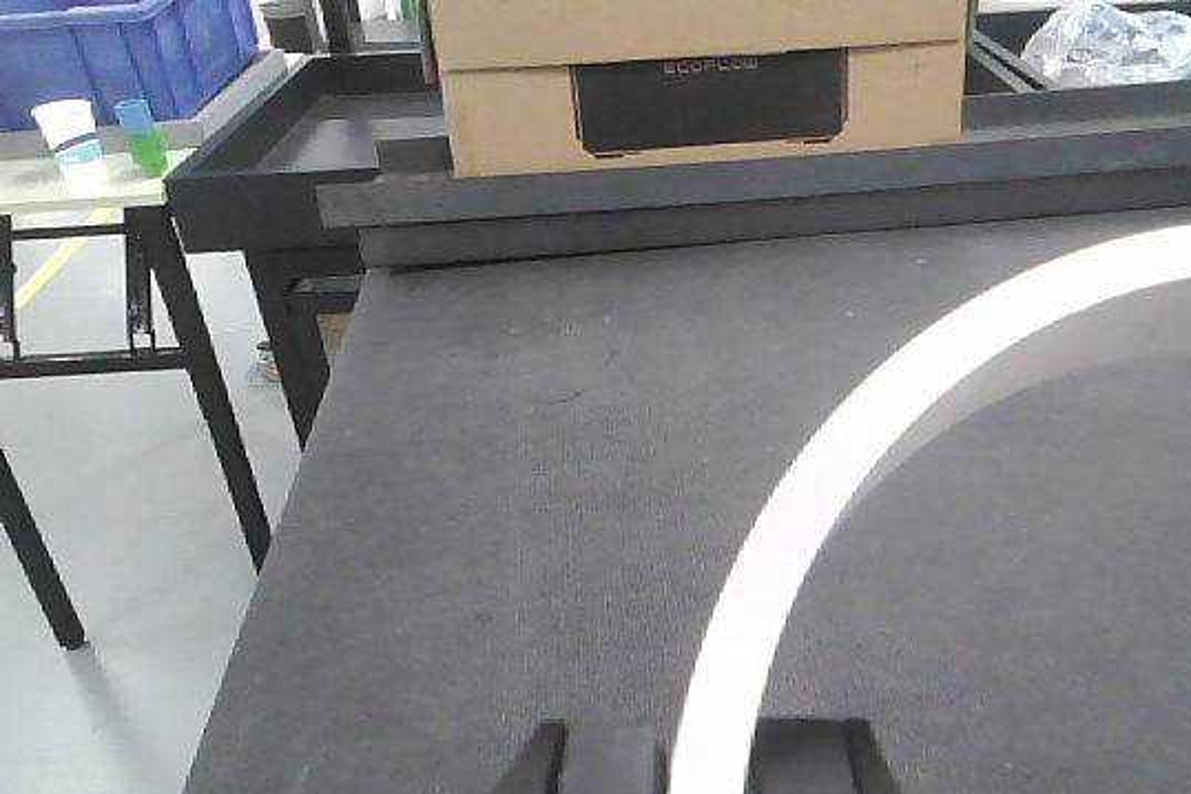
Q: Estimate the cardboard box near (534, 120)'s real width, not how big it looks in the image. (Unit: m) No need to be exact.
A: Just about 0.08 m.
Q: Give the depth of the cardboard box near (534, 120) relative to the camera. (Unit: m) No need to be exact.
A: 0.95 m from the camera.
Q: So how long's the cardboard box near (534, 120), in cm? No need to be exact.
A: Somewhere around 45 cm.
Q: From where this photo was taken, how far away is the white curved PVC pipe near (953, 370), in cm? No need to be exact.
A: 12 cm from the camera.
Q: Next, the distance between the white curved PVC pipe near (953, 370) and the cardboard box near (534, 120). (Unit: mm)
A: Approximately 892 mm.
